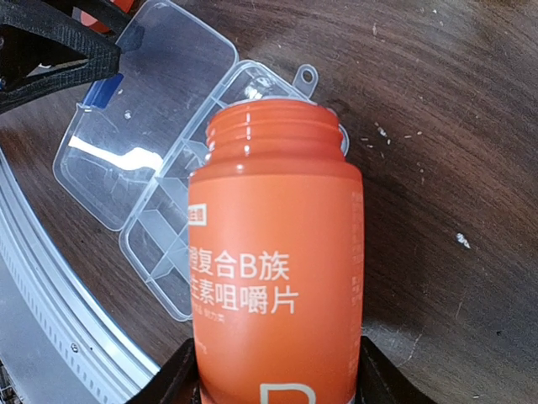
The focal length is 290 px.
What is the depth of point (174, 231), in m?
0.157
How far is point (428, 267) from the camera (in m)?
0.114
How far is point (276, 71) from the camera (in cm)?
13.3
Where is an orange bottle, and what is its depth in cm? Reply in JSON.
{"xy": [277, 220], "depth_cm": 6.0}
